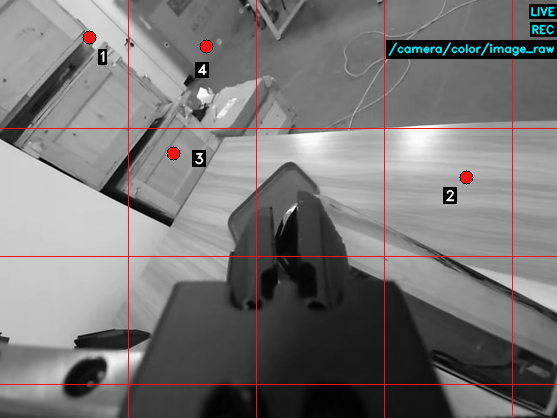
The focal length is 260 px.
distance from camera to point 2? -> 0.40 m
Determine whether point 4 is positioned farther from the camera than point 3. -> yes
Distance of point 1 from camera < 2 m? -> yes
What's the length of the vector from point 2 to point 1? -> 1.11 m
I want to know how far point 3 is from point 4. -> 3.91 m
